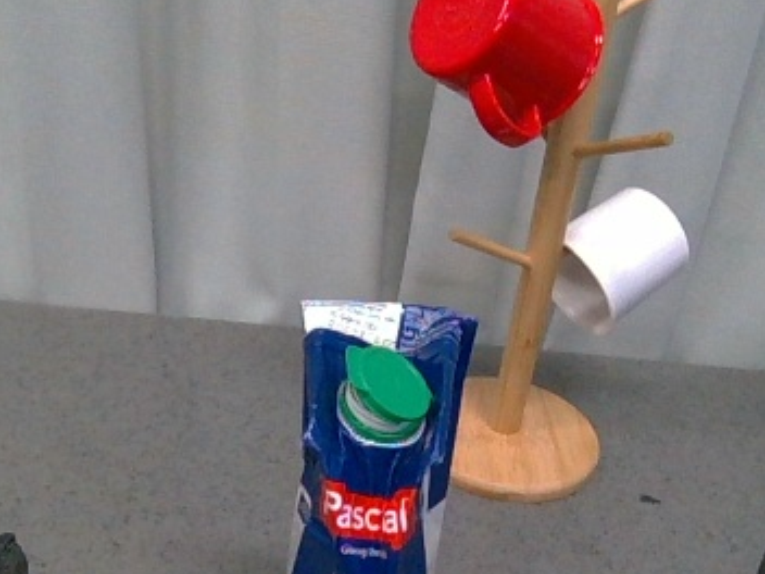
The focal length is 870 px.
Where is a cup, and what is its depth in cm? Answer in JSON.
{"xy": [624, 244], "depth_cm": 51.6}
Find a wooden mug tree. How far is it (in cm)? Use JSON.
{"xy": [529, 448], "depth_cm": 58.4}
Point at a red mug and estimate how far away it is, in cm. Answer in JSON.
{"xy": [505, 35], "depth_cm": 39.6}
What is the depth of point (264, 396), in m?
0.643
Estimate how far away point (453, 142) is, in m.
0.615
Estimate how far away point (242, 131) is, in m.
0.652
